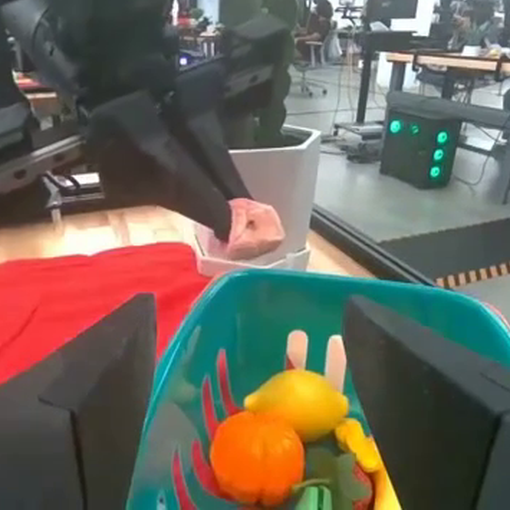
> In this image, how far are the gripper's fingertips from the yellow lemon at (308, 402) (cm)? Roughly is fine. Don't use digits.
Nineteen centimetres
